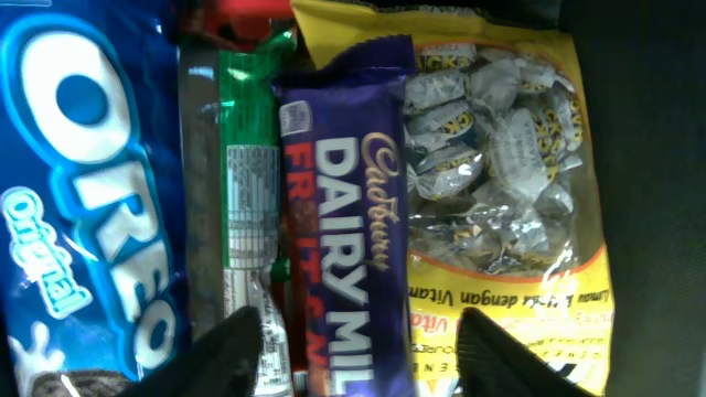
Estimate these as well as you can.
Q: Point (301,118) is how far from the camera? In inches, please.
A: 3.4
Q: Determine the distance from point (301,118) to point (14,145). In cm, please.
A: 6.3
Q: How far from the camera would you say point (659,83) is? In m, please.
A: 0.104
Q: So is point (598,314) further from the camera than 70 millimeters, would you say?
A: yes
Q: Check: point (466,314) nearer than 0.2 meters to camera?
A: yes
